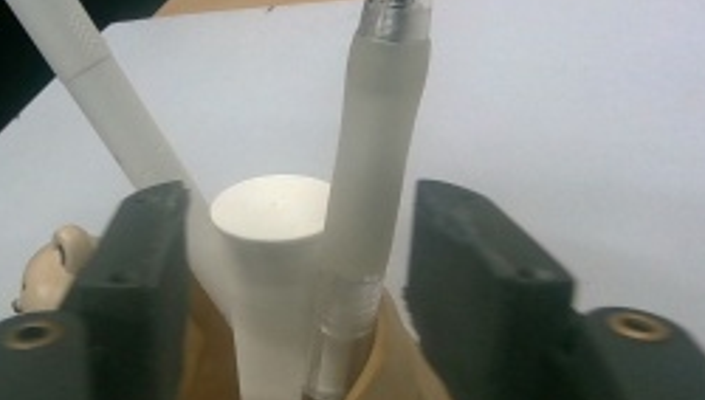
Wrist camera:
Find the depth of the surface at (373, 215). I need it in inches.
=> 3.5 inches
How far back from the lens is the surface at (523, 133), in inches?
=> 9.8 inches
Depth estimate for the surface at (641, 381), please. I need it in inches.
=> 2.6 inches
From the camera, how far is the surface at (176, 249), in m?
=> 0.090 meters
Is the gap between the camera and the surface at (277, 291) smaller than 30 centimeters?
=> yes
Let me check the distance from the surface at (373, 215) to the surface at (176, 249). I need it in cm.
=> 3.0 centimeters
